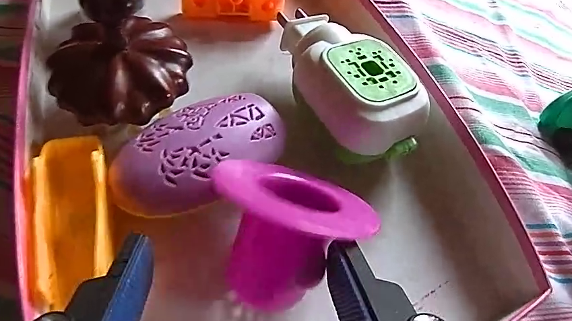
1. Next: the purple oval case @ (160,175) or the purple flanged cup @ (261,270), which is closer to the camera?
The purple flanged cup.
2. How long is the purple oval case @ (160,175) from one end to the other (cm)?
Approximately 7.3 centimeters.
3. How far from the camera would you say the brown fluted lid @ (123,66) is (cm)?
Approximately 15.9 centimeters.
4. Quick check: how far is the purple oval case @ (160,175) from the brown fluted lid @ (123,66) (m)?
Approximately 0.048 meters.
